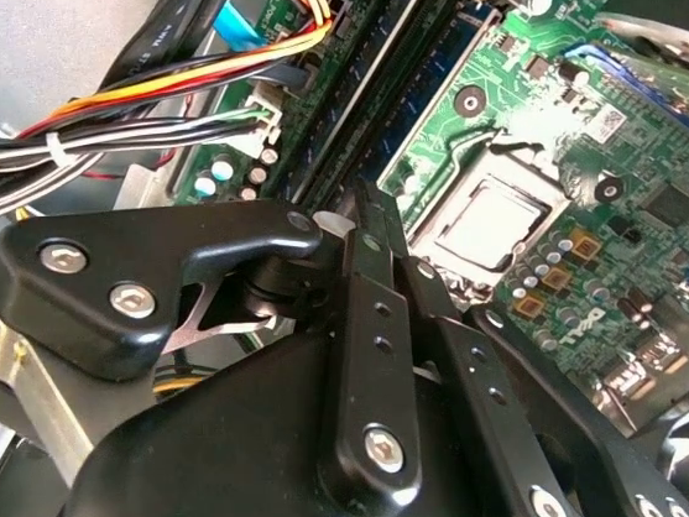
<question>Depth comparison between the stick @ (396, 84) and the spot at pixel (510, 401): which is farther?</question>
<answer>stick @ (396, 84)</answer>
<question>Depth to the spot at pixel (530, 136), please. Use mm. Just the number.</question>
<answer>189</answer>
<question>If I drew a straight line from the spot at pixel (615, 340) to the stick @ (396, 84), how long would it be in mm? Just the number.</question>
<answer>183</answer>
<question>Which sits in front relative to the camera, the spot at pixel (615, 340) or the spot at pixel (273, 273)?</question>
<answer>spot at pixel (273, 273)</answer>
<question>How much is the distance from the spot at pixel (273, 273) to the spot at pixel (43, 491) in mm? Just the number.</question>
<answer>185</answer>
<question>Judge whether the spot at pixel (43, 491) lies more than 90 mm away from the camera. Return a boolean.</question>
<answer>True</answer>
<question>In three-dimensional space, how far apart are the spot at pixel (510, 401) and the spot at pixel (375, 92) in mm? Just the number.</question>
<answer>113</answer>
